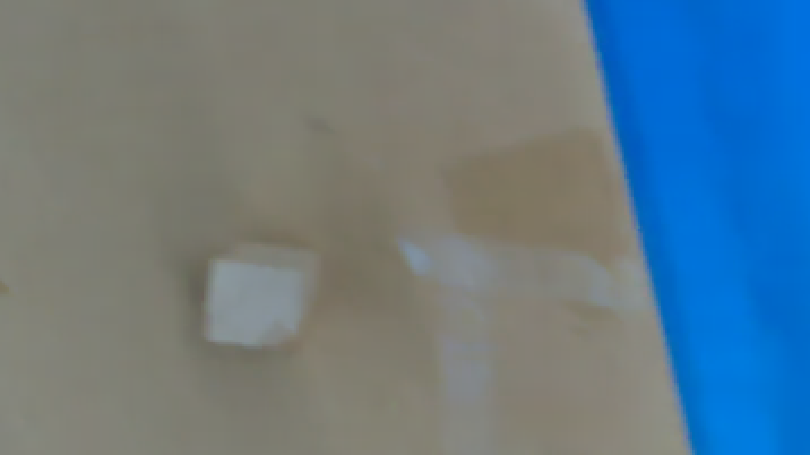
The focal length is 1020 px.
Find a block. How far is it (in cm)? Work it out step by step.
Location: (261, 275)
Edges: (207, 296), (311, 296)
Apparent span = 311 - 207 = 104 px
True span: about 3.9 cm
Depth = focal length * true span / apparent span = 1020 * 3.9 / 104 = 38.2 cm
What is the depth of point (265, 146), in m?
0.377
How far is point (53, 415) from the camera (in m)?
0.399
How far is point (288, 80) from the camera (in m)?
0.372
